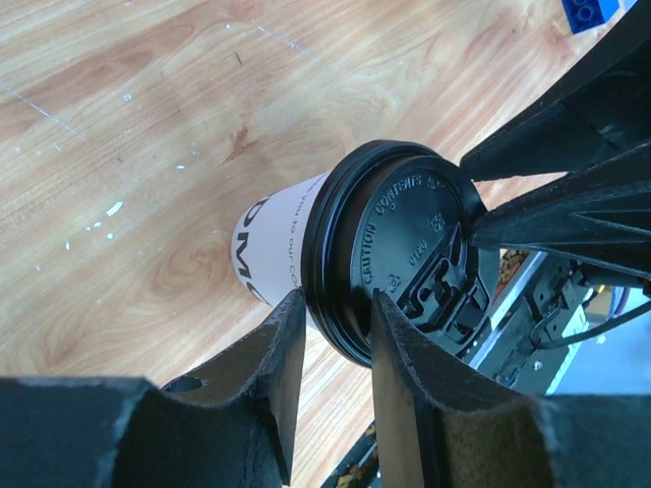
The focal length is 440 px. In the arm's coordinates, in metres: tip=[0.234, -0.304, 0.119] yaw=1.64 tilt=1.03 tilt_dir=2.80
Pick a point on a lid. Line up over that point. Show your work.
Lid: pixel (398, 207)
Going straight down, the gripper lands at: (337, 299)
Offset right in the picture ≈ 0.019 m
Offset up in the picture ≈ 0.032 m
Picture right, in the arm's axes = (cos(yaw), sin(yaw)) = (cos(1.64), sin(1.64)) = (-0.069, 0.998)
Picture up, in the arm's axes = (-sin(yaw), cos(yaw)) = (-0.998, -0.069)
Move = offset right × picture right + offset up × picture up = 0.019 × (-0.069, 0.998) + 0.032 × (-0.998, -0.069) = (-0.033, 0.017) m
Goal = tip + move = (0.234, -0.304) + (-0.033, 0.017) = (0.201, -0.287) m
Distance to move = √((-0.033)² + 0.017²) = 0.037 m
Lined up before moving (within 0.02 m)? 0.037 ≥ 0.02, so no
